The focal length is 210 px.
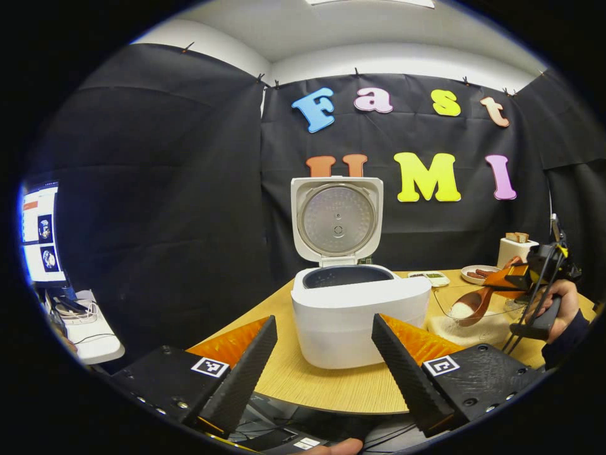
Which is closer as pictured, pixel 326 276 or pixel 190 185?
pixel 326 276

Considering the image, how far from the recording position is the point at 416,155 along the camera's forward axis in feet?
2.78

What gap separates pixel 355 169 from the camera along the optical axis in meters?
0.94

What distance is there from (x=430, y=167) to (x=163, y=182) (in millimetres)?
1235

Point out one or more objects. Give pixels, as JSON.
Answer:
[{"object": "glass container", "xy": [483, 319]}]

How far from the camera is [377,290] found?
9.96 inches

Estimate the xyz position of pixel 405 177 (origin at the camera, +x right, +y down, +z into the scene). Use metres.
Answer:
(0.500, -0.289, 0.873)

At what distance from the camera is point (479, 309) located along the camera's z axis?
21.4 cm

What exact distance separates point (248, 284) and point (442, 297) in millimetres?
843

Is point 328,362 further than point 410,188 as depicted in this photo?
No

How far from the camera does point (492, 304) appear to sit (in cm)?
33.2

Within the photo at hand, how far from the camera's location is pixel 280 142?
1014 mm

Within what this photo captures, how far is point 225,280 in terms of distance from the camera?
851mm

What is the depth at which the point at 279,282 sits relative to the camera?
1059 mm

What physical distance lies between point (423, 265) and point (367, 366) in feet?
2.52

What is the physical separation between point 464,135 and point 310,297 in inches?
47.73

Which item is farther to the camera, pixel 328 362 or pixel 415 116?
pixel 415 116

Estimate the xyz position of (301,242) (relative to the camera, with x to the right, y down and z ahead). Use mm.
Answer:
(-4, 39, 465)
